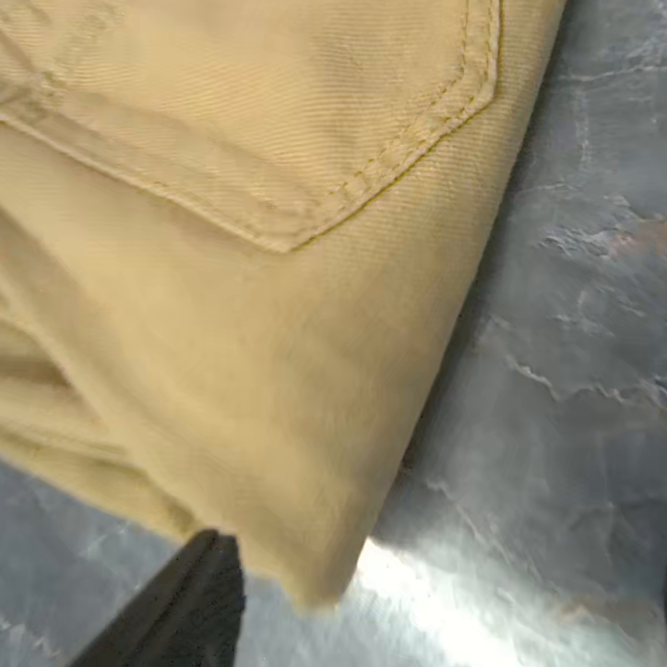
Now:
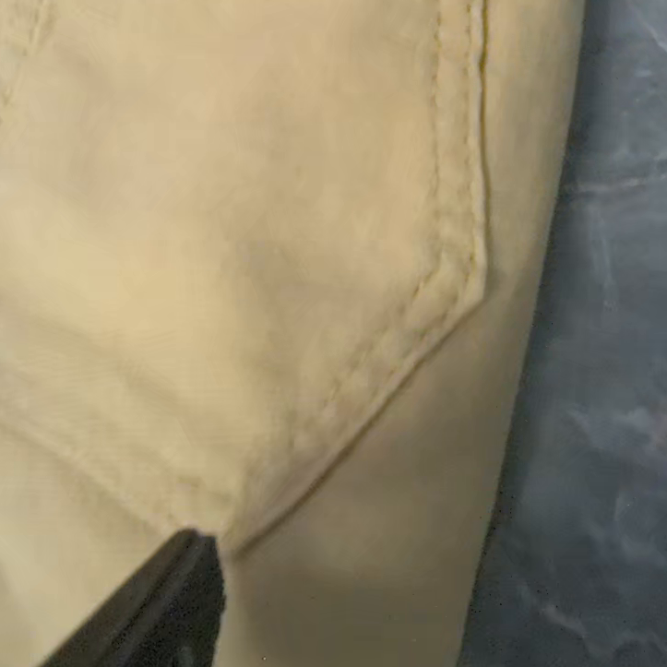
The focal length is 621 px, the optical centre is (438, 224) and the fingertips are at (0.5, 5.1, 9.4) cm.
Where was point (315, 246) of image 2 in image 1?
[374, 61]
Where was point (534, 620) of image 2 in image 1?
[513, 376]
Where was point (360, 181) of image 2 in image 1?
[410, 20]
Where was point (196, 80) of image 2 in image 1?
out of view
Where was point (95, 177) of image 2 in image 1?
[209, 15]
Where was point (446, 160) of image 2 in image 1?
[474, 8]
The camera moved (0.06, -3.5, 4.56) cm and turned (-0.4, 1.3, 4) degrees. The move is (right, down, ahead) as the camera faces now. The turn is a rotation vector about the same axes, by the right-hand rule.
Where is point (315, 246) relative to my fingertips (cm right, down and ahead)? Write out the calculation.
Match in image 1: (374, 61)
Lens distortion: small, but non-square pixels can throw off triangulation
Estimated depth ≈ 11.3 cm
Right of the camera = (x − centre x) × depth / focal length = (315 − 438) × 11.3 / 621 = -2.2 cm
Down from the camera = (y − centre y) × depth / focal length = (246 − 224) × 11.3 / 621 = 0.4 cm
Offset = (right, down, depth) − fingertips = (-2.2, 0.4, 11.3) − (0.5, 5.1, 9.4) = (-2.7, -4.7, 1.9) cm
Between the fingers? no
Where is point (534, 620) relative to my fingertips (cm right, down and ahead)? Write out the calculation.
Match in image 1: (513, 376)
Lens distortion: small
With the camera's turn undone = (513, 376) rotated by (0.4, -1.3, -4) degrees = (509, 366)
Disparity in y = 366 − 620 = -254 px
Pixels from centre = 366 − 224 = 142 px
Depth = (focal length × move down − pixels from centre × move ahead) / disparity = (621 × (-3.5) − 142 × 4.56) / (-254) = (-2173.5 − 647.52) / (-254) = -2821.02 / (-254) = 11.1 cm
Right of the camera ≈ 1.7 cm
Down from the camera ≈ 6.6 cm
Offset = (right, down, depth) − fingertips = (1.7, 6.6, 11.1) − (0.5, 5.1, 9.4) = (1.2, 1.5, 1.7) cm
Between the fingers? no
